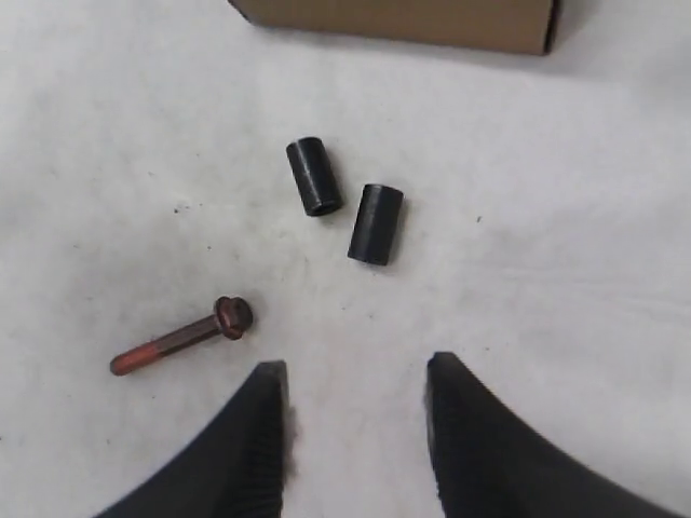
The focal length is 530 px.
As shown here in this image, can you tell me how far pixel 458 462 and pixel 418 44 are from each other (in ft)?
0.640

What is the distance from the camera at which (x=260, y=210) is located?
245 millimetres

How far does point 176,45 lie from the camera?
26.7 centimetres

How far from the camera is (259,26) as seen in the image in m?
0.259

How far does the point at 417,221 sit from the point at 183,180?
114mm

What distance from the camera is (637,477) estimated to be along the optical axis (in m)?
0.198

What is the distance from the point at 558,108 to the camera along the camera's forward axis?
0.224 m

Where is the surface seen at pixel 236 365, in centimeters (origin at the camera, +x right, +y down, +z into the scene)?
(-5.1, 5.8, 23.7)

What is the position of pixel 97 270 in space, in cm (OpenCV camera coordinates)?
(-12.2, 1.6, 25.7)

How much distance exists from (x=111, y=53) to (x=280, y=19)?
0.306 ft

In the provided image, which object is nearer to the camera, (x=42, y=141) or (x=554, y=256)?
(x=554, y=256)

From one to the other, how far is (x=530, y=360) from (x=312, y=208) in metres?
0.108

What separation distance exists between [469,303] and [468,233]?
0.029m

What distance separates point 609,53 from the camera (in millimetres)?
222

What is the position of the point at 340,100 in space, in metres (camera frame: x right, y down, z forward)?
(-0.005, -0.062, 0.245)

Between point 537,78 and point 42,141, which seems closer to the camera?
point 537,78

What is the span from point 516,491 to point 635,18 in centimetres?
22.0

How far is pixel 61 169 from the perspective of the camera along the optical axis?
0.270 m

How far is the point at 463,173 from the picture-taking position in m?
0.228

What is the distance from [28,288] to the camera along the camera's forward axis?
0.865 ft

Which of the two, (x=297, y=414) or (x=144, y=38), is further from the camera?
(x=144, y=38)
